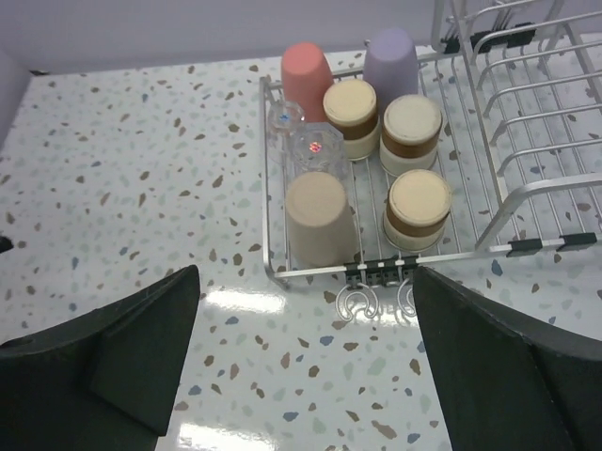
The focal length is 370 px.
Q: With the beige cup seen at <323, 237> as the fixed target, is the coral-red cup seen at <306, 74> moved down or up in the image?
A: Down.
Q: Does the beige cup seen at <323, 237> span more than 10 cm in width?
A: No.
